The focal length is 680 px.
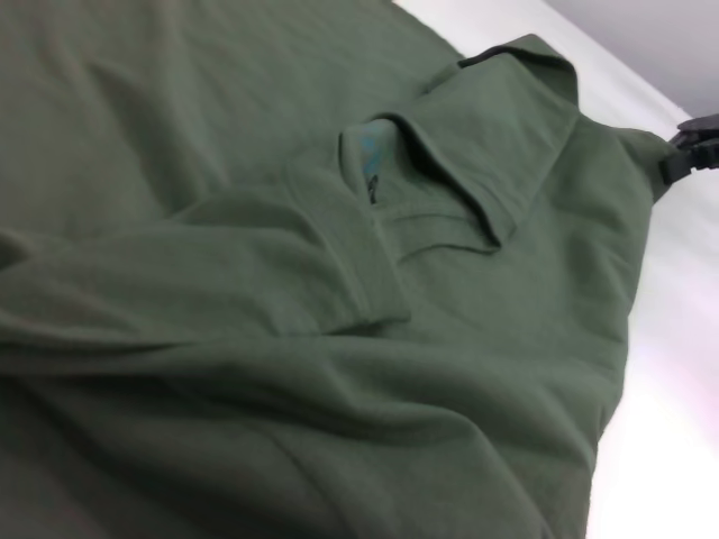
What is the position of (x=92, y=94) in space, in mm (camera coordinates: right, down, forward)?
(-113, -78, 300)

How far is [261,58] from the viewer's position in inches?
15.57

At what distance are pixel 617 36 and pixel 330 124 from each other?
60.2cm

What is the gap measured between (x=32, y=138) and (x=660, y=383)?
1.024 feet

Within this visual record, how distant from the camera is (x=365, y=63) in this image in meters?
0.46

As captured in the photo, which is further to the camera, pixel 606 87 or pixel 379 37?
pixel 606 87

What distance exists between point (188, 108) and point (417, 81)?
7.74 inches

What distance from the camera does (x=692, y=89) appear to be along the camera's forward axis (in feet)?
2.68

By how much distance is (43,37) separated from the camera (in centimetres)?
31.2

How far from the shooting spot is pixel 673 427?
330 millimetres

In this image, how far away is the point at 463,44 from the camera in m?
0.59

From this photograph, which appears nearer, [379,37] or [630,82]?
[379,37]

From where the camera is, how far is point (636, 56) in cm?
83.6

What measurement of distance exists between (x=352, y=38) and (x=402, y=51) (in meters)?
0.04

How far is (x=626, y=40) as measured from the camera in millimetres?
836

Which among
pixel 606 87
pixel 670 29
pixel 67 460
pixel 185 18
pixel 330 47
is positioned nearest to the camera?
pixel 67 460

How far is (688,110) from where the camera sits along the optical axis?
2.703ft

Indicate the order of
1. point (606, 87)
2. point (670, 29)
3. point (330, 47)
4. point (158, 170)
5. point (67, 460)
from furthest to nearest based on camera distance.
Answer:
point (670, 29), point (606, 87), point (330, 47), point (158, 170), point (67, 460)

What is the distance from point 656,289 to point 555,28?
0.44m

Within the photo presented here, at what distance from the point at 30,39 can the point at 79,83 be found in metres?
0.03

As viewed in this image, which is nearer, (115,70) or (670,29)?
(115,70)

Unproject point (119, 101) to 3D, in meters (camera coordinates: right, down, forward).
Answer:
(-0.103, -0.076, 0.305)

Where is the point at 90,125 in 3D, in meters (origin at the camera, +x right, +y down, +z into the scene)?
(-0.108, -0.062, 0.285)
